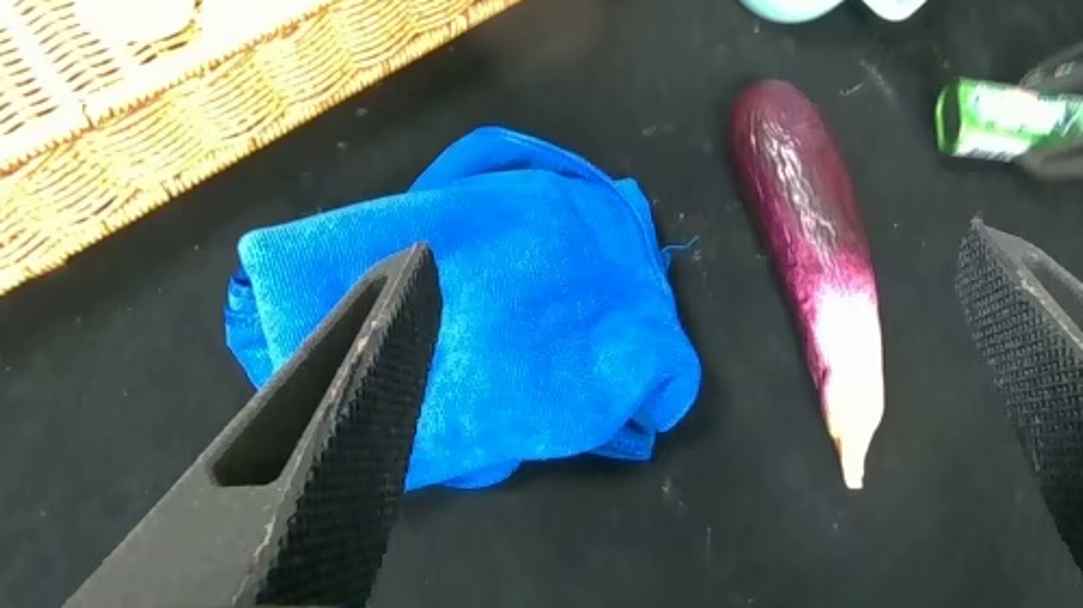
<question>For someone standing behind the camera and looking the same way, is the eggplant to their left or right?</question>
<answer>right</answer>
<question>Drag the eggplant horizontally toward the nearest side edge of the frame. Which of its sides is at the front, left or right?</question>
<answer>right</answer>
